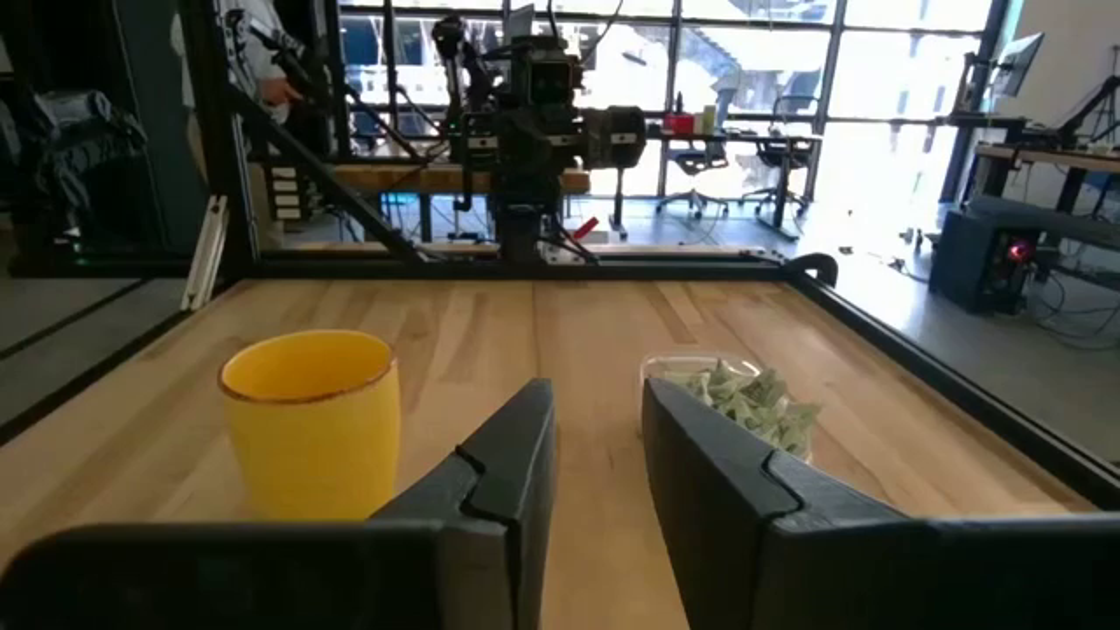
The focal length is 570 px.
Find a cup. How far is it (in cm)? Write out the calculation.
Location: (312, 422)
Edge pixels: (228, 425), (399, 425)
Size in pixels = 399 − 228 = 171 px
True size ≈ 8.1 cm
Distance from the camera = focal length × true size / size in pixels = 570 × 8.1 / 171 = 27.0 cm
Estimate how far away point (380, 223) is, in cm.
72.1
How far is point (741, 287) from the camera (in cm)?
76.3
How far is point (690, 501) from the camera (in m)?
0.08
